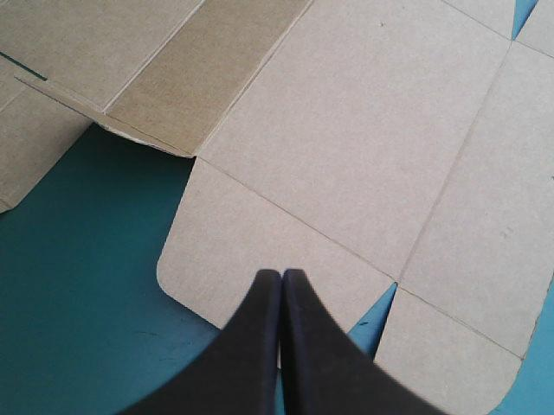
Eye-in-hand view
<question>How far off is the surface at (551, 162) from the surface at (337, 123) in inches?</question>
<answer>7.5 inches</answer>
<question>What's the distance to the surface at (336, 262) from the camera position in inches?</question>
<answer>13.1 inches</answer>
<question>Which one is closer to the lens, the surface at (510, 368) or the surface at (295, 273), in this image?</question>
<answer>The surface at (295, 273)</answer>
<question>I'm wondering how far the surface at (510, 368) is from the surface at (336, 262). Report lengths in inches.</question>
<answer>5.6 inches</answer>
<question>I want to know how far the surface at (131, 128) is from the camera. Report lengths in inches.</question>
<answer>14.0 inches</answer>
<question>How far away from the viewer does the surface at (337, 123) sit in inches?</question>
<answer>15.0 inches</answer>
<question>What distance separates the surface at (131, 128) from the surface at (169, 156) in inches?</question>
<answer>1.5 inches</answer>
